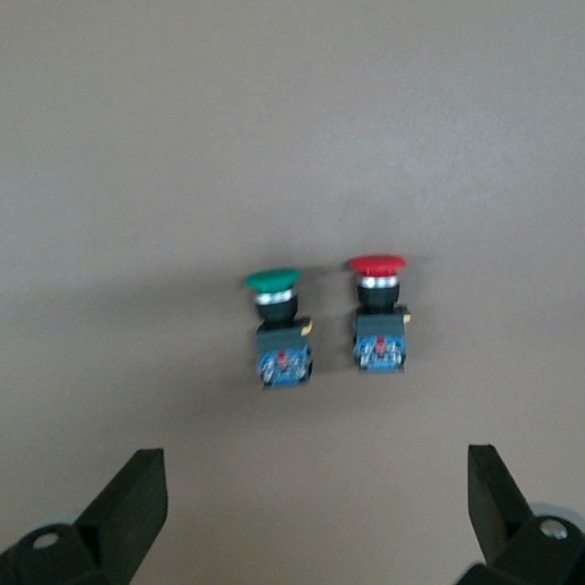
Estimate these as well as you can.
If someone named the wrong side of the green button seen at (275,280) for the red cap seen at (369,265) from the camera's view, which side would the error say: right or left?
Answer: Left.
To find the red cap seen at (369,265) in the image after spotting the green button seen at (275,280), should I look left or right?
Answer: Right.
